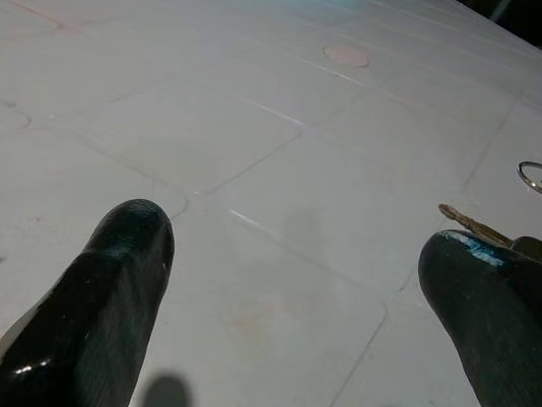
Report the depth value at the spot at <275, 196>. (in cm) 23.1 cm
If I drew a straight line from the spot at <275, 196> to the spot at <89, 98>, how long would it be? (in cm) 14.1 cm
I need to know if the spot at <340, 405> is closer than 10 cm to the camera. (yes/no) no
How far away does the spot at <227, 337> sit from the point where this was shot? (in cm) 16.0 cm
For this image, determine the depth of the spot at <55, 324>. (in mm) 60 mm
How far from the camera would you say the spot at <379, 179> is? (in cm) 26.4 cm
